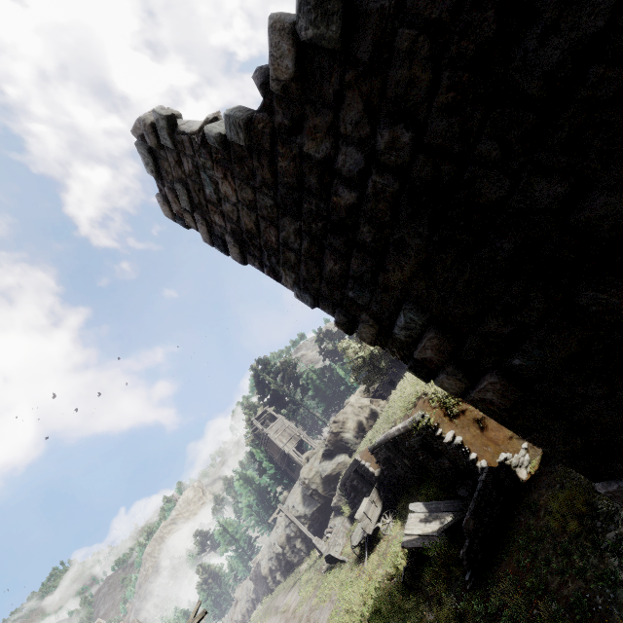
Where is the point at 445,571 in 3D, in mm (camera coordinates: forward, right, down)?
(8773, 3770, 7334)

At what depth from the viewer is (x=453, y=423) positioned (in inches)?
394

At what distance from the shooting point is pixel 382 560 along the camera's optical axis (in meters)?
13.1

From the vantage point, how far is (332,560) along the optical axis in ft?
61.5

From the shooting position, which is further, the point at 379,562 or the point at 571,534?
the point at 379,562

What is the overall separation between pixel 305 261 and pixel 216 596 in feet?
296

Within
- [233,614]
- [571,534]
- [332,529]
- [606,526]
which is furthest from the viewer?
[233,614]

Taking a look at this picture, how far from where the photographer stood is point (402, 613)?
9.29 metres

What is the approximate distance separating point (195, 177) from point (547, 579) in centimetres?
994

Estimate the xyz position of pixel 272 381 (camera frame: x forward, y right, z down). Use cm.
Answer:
(4516, -572, 1009)

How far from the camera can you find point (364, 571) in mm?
14234

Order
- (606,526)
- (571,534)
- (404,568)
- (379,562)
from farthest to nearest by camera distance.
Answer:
(379,562) > (404,568) > (571,534) > (606,526)

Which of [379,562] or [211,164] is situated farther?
[379,562]

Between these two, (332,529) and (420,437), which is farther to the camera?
(332,529)

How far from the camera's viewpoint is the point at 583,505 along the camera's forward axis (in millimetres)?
6371

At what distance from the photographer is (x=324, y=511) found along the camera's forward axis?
2811 centimetres

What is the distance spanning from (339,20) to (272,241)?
2856mm

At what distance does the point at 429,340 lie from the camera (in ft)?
12.8

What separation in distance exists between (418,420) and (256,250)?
810 cm

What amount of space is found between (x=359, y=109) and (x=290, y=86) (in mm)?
742

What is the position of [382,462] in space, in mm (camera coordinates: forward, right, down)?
(17125, 3880, 8322)

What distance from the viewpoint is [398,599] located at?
9.86 m

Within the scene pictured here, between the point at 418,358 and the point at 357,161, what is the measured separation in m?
2.65
